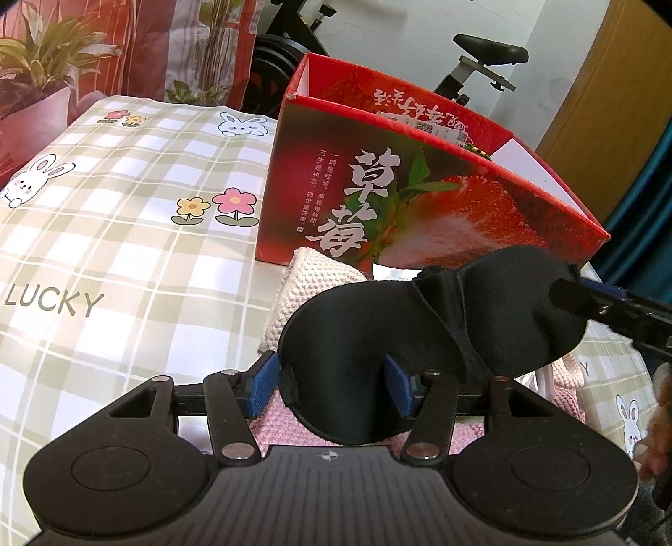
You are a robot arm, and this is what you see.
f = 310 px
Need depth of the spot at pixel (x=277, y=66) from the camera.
0.858 m

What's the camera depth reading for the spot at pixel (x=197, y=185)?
0.276 m

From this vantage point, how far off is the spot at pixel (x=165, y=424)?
0.065 m

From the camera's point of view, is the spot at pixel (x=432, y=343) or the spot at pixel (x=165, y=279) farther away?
The spot at pixel (x=165, y=279)

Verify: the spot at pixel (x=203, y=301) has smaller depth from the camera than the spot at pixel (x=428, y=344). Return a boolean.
False

